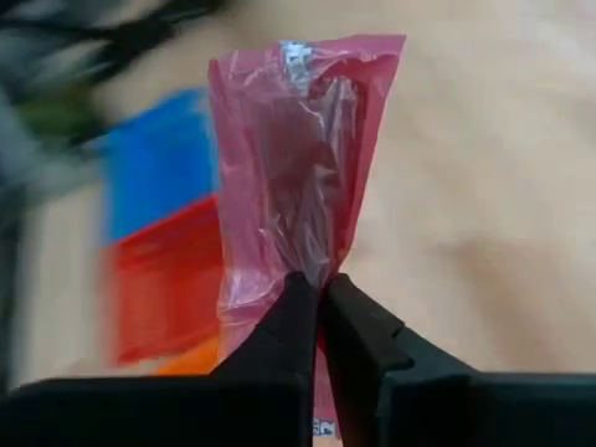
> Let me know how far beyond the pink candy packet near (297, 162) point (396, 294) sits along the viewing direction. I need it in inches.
7.6 inches
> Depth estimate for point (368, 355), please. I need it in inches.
2.6 inches
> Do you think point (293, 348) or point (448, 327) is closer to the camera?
Point (293, 348)
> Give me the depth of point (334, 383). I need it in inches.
3.5 inches
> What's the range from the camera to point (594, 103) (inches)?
12.0 inches
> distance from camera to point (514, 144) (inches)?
12.4 inches
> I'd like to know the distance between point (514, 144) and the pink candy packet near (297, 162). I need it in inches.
10.6 inches
